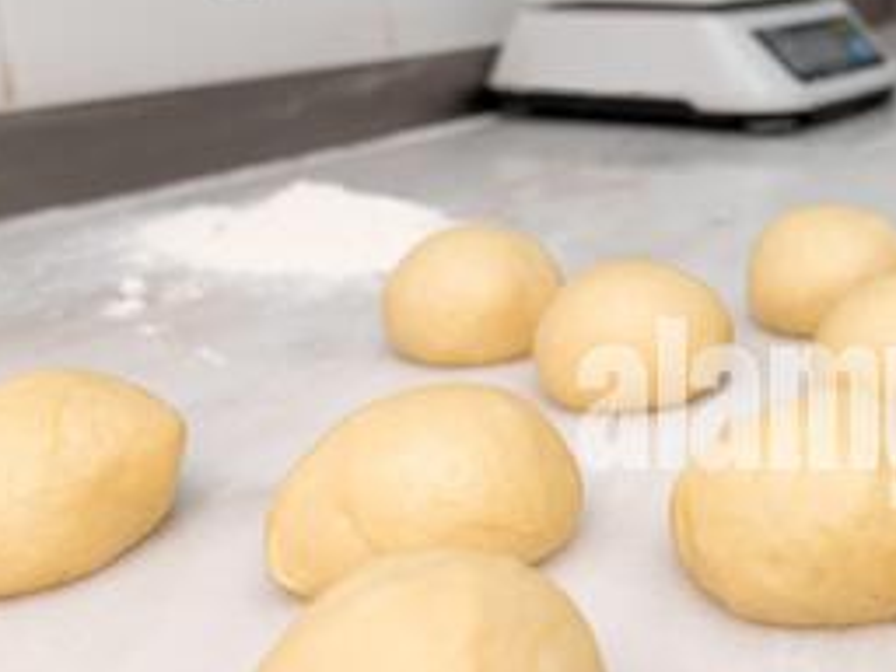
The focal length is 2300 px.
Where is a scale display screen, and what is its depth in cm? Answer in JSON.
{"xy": [820, 47], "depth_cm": 211.4}
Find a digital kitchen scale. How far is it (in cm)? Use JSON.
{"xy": [691, 47], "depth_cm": 201.6}
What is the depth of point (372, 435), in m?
1.168
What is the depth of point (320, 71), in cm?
189.3
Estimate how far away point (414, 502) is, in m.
1.153
